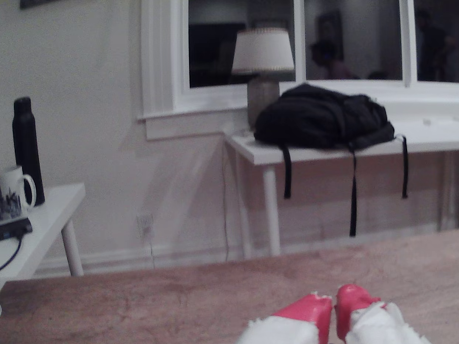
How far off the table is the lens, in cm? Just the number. 25.7
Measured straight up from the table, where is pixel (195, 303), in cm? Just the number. 0.0
